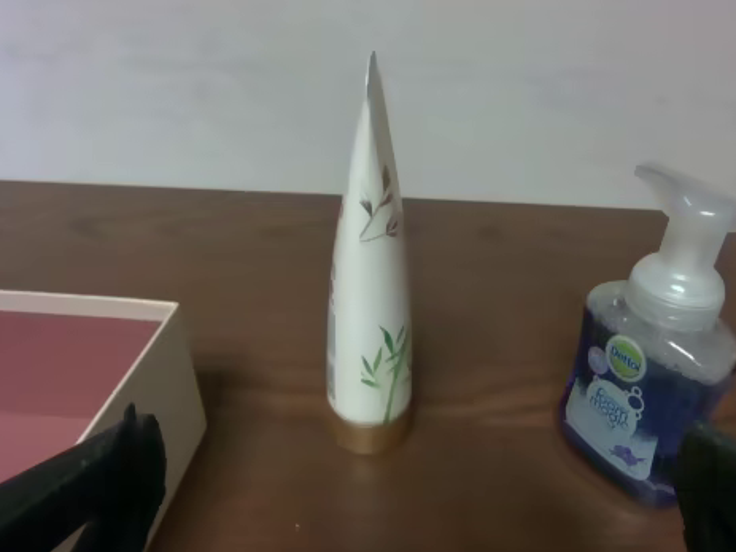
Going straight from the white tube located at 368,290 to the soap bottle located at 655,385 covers fourteen centimetres.
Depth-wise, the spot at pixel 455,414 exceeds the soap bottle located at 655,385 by nine centimetres.
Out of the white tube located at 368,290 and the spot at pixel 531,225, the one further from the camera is the spot at pixel 531,225.
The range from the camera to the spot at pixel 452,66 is fifty-three centimetres.
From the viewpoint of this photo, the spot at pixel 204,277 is forty-six centimetres away.
